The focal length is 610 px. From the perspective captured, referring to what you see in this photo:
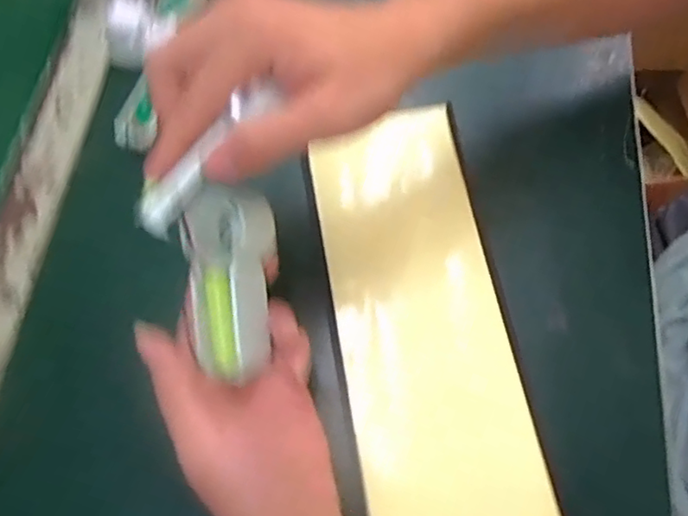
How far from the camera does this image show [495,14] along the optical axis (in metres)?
0.30

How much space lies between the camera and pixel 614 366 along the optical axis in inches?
14.33

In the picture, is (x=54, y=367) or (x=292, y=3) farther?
(x=54, y=367)

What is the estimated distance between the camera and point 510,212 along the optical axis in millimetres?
406

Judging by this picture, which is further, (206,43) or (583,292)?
(583,292)

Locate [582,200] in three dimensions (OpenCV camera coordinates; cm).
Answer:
(16.3, -4.0, 40.8)

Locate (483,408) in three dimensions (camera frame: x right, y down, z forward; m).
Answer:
(0.086, 0.092, 0.372)

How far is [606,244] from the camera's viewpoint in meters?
0.39

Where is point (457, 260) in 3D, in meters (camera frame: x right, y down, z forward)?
(0.075, 0.002, 0.398)

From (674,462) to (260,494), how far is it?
311mm

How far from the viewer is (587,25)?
341 millimetres

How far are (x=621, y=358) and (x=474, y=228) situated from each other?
0.12 metres

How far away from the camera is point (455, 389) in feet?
1.25

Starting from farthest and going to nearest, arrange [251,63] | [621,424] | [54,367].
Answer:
[54,367]
[621,424]
[251,63]

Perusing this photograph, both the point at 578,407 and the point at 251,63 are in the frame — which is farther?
the point at 578,407

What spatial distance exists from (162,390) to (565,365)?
0.771 ft

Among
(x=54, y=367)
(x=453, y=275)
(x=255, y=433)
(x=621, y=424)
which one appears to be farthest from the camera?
(x=54, y=367)

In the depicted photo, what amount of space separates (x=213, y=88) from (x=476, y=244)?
7.90 inches

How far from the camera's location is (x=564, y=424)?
360 mm

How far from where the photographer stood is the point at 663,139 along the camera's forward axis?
3.360ft

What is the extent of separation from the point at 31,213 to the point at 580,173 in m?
0.39

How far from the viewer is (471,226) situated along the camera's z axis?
1.313 feet

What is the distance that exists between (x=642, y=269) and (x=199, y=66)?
0.961 ft
